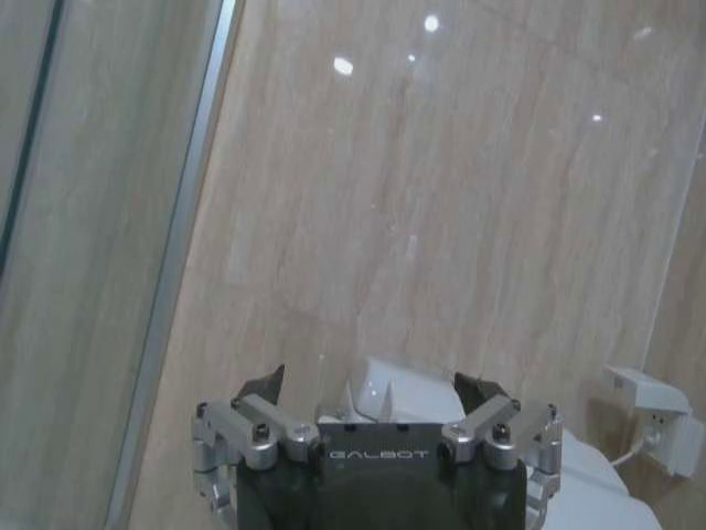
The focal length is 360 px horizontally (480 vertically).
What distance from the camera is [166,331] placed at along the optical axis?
647mm

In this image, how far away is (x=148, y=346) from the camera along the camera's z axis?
0.63 m

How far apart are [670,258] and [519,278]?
0.36 metres

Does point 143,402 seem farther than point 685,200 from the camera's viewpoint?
No

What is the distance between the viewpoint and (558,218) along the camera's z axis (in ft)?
2.60

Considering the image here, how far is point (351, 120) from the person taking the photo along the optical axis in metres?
0.74

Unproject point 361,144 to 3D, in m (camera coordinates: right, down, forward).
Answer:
(0.008, -0.193, 0.742)

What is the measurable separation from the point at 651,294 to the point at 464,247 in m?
0.44

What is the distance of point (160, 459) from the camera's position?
65.2cm

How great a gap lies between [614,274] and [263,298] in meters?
0.77

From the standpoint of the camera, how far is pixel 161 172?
0.62 m

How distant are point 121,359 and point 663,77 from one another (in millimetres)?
1211

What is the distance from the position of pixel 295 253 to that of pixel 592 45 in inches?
30.02

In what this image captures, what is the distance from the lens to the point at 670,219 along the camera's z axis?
2.650 feet

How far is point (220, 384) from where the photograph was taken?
0.67 metres

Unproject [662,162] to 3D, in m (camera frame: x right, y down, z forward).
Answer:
(0.700, -0.181, 0.815)

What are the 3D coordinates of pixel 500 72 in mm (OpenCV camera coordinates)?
(317, -326, 790)

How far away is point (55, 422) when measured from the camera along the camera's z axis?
56.2cm

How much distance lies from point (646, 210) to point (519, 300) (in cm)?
34.5
